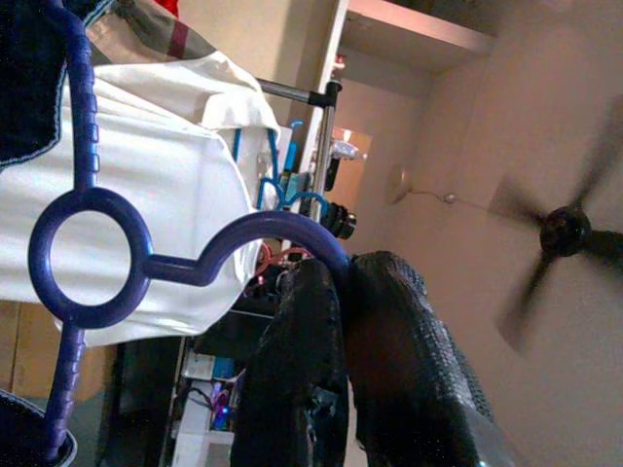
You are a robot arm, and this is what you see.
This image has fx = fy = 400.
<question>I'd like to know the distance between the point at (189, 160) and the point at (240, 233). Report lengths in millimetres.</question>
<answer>438 mm</answer>
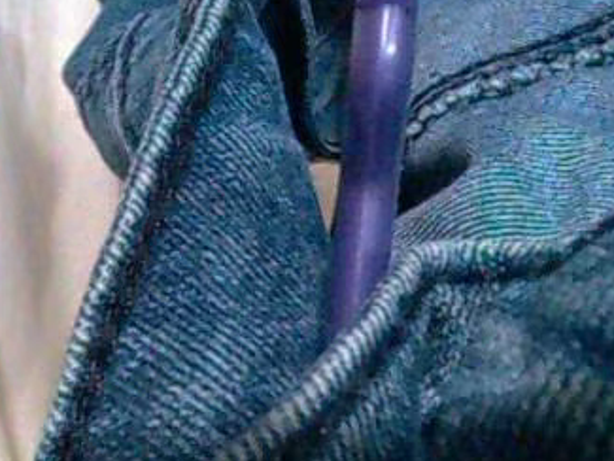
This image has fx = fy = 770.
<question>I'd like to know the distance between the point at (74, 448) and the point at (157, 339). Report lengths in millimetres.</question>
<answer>12 mm</answer>
